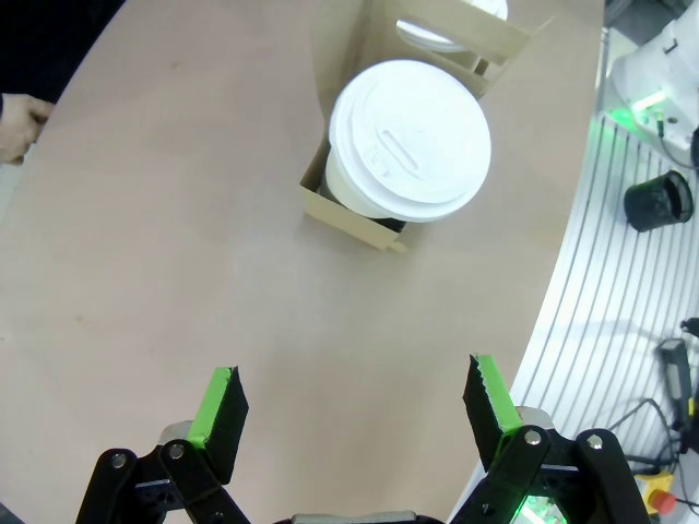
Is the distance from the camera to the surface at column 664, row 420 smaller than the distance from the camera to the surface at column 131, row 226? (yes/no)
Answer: no
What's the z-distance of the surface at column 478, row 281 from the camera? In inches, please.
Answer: 14.8
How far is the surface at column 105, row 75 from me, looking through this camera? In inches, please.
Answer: 14.3
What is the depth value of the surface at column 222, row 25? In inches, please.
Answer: 14.8
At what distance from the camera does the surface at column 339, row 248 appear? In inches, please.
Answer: 14.5
